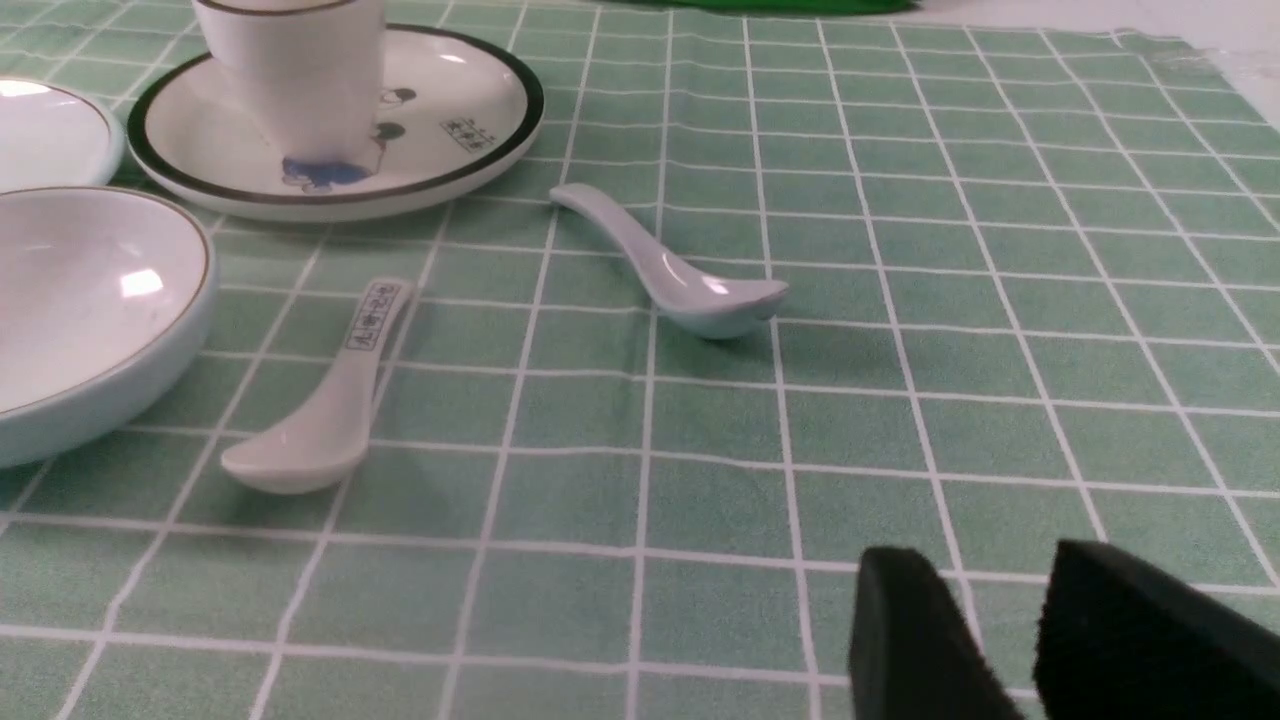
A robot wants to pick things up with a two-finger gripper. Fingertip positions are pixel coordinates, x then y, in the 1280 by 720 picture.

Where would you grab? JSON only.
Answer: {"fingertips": [[603, 282], [679, 249]]}

